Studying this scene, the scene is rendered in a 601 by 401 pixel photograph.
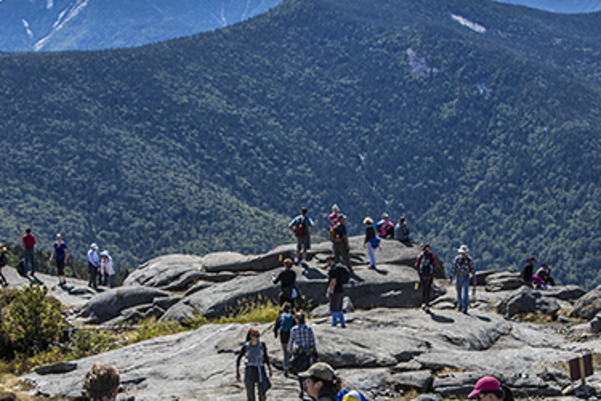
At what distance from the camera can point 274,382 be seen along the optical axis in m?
15.9

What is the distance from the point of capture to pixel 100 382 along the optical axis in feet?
21.6

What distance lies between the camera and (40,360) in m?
20.3

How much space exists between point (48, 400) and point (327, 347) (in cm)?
654

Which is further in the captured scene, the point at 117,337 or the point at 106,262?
the point at 106,262

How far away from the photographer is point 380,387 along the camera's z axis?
16685mm

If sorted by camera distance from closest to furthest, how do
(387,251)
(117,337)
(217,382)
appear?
(217,382) < (117,337) < (387,251)

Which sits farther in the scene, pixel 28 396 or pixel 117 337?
pixel 117 337

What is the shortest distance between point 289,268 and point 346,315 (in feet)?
16.9

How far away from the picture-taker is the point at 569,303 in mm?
29704

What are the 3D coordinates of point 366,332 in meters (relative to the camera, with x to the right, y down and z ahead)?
(1.83, 3.67, 20.10)

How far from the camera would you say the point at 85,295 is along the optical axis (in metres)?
32.7

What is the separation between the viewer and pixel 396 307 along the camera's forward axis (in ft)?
86.5

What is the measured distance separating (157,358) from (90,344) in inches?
156

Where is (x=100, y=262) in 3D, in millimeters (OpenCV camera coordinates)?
(-9316, 2927, 34717)

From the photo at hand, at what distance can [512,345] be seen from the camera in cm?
2214

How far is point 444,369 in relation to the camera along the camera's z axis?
18290mm

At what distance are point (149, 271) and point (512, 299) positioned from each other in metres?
16.4

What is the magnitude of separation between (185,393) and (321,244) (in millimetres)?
16757

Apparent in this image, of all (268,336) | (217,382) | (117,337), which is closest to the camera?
(217,382)

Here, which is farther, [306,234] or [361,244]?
[361,244]

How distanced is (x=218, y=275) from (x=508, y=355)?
14069mm

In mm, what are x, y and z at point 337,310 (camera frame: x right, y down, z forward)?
(1071, 3170, 20956)
